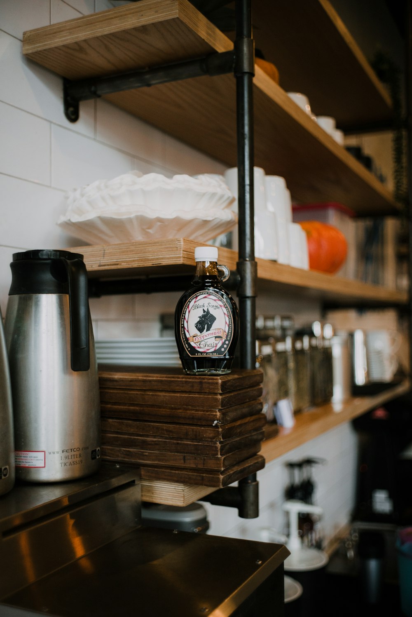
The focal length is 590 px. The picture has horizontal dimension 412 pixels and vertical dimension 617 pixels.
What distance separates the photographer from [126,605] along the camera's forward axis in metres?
0.61

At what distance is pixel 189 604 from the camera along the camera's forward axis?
61 centimetres

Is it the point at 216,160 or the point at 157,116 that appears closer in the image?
the point at 157,116

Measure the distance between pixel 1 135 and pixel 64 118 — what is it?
18 centimetres

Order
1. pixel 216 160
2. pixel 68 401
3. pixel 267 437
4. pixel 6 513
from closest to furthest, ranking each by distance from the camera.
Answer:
pixel 6 513, pixel 68 401, pixel 267 437, pixel 216 160

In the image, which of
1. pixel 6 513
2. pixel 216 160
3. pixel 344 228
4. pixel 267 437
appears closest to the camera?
pixel 6 513

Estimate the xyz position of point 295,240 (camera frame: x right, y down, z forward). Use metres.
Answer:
(0.21, -0.16, 1.36)

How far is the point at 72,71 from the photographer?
3.46 feet

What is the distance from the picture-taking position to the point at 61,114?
3.56 ft

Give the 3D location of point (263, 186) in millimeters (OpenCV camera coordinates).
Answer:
(124, -265, 1271)

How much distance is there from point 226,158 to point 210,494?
3.22ft

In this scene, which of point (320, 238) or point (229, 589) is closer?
point (229, 589)

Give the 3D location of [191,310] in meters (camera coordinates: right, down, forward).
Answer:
(-0.02, 0.00, 0.85)

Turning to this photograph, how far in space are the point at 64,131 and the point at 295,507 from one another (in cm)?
130

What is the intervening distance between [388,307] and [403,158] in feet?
4.13

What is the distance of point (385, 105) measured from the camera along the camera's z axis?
7.05ft

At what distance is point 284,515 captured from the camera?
2.11 metres

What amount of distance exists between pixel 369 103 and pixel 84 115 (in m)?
1.34

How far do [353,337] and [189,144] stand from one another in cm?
111

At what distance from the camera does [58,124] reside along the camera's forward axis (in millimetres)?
1076

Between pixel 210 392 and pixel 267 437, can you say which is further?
pixel 267 437

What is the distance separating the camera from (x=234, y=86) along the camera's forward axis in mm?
1077

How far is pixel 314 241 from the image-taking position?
1725 millimetres
